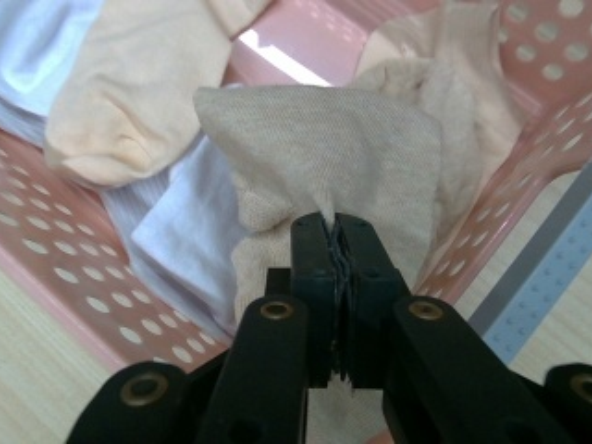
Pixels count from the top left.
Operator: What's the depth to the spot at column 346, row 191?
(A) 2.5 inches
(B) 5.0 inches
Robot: B
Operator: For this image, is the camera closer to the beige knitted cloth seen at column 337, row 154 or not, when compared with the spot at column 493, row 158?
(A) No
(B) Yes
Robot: B
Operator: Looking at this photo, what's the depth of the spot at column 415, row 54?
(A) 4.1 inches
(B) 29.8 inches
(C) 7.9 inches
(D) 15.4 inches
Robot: C
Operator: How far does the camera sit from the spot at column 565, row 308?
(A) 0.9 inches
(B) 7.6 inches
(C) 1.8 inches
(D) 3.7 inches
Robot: B
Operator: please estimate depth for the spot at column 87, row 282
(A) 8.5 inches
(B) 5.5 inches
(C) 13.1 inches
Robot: B
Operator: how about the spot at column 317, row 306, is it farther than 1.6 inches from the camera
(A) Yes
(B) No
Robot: A
